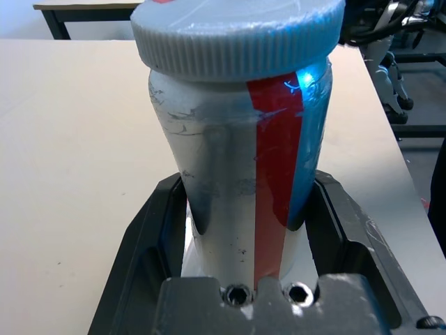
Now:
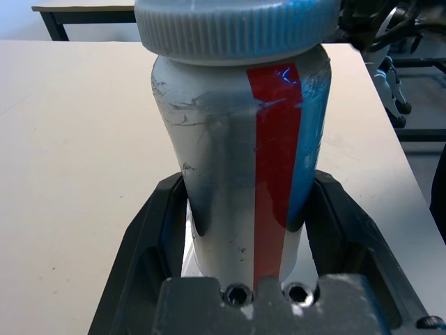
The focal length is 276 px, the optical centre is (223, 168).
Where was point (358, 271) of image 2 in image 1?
on the gripper
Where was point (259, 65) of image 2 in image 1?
moved
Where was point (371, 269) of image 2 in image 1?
on the gripper
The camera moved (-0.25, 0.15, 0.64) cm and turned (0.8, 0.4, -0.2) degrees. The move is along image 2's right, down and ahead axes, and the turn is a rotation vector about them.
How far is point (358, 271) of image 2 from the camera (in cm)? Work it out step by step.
In image 1: it moves with the camera, so can't triangulate
Depth by eye ≈ 8.6 cm
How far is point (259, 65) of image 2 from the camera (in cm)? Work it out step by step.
In image 1: it moved, so can't triangulate
Depth by eye ≈ 7.4 cm
